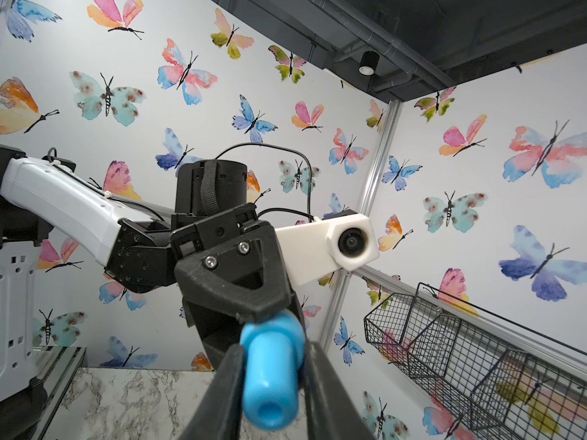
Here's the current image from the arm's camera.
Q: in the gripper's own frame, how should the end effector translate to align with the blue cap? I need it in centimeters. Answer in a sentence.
Adjust 0 centimeters right and 2 centimeters up.
